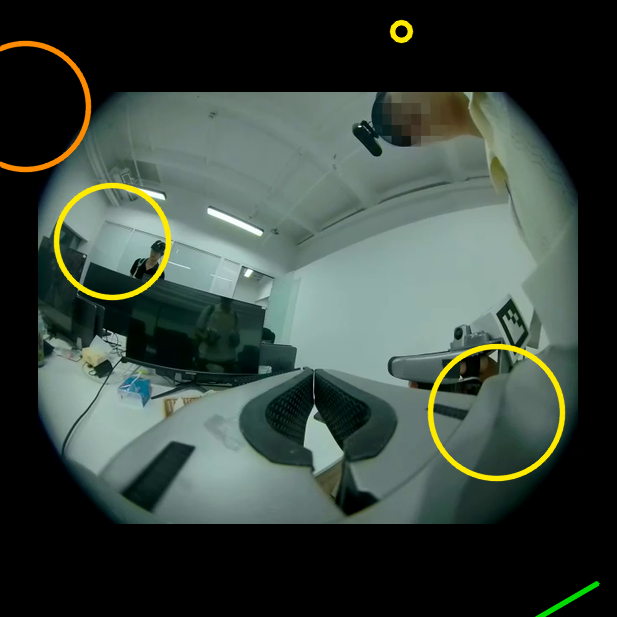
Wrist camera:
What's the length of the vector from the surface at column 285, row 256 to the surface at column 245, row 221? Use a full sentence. Between the surface at column 285, row 256 and the surface at column 245, row 221, the distance is 1.49 m.
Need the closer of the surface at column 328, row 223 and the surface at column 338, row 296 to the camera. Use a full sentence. Checking the surface at column 328, row 223 against the surface at column 338, row 296, the one with less depth is the surface at column 338, row 296.
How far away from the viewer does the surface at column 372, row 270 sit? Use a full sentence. In this image, the depth of the surface at column 372, row 270 is roughly 1.50 m.
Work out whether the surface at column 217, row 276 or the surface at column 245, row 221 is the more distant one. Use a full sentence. Of the surface at column 217, row 276 and the surface at column 245, row 221, the more remote from the camera is the surface at column 217, row 276.
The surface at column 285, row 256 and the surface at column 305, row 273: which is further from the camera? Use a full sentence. Seen from the camera, of the surface at column 285, row 256 and the surface at column 305, row 273 the further one is the surface at column 285, row 256.
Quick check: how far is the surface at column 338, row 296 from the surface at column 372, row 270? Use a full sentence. The real-world distance between the surface at column 338, row 296 and the surface at column 372, row 270 is approximately 0.59 m.
